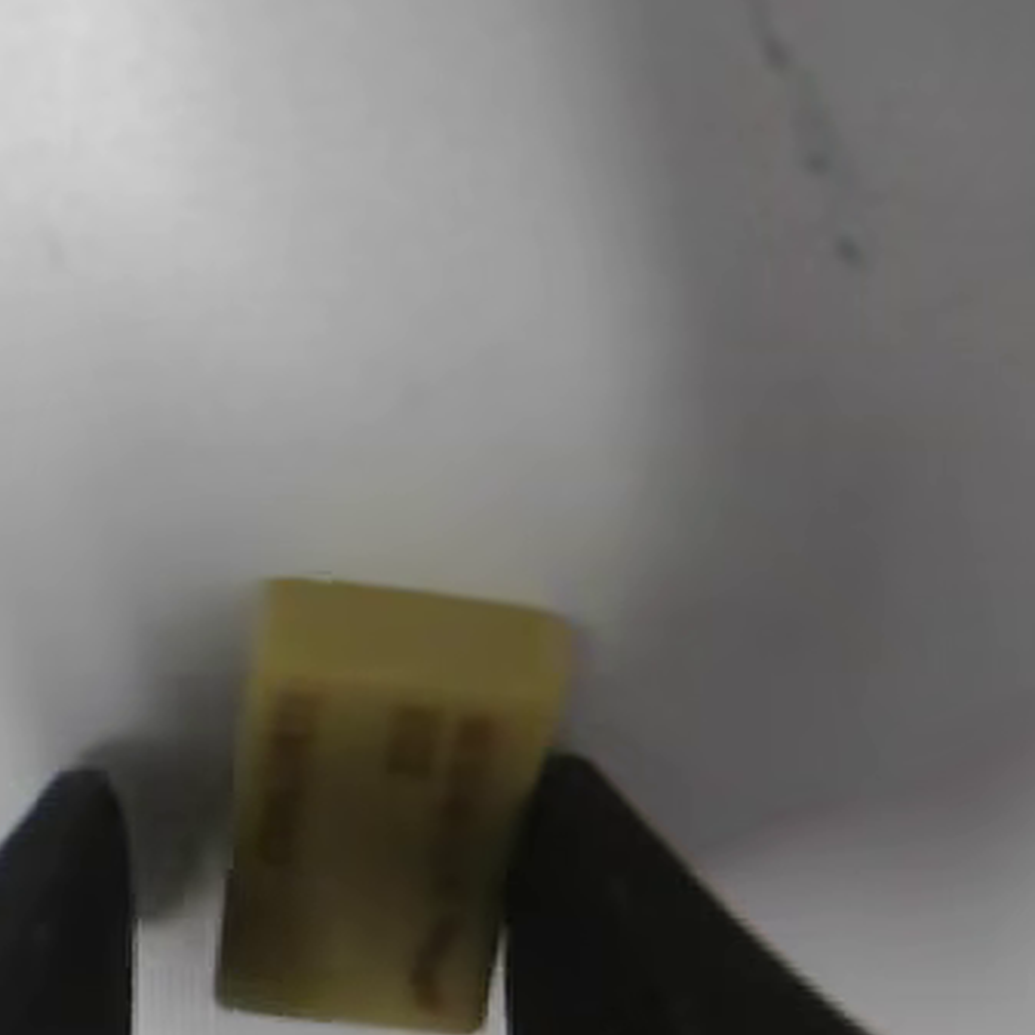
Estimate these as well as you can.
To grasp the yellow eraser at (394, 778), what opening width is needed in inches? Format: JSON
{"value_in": 0.8}
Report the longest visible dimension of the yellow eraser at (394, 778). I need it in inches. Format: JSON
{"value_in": 1.2}
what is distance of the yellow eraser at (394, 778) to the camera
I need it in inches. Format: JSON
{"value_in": 4.0}
